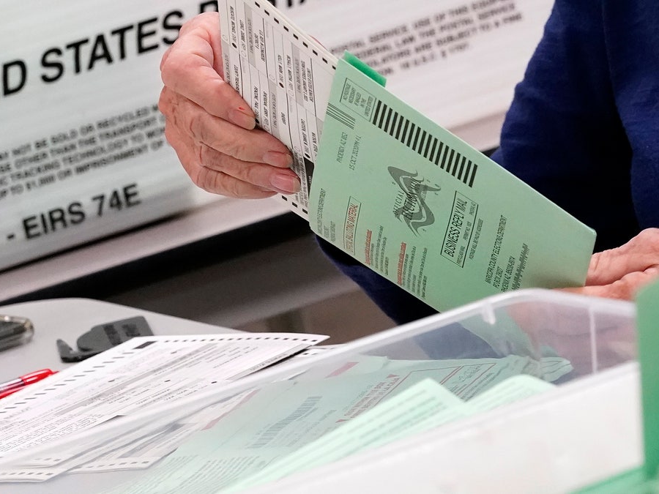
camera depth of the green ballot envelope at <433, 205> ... 719 millimeters
